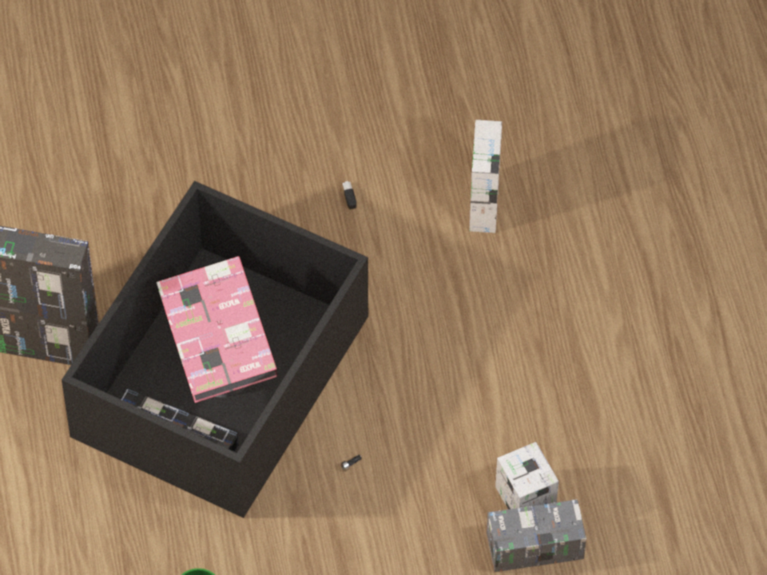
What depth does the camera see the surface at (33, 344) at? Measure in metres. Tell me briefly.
Close to 5.27 meters.
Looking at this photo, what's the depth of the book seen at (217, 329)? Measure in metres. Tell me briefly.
It's 5.16 meters away.
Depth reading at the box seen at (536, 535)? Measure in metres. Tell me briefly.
Its depth is about 5.07 meters.
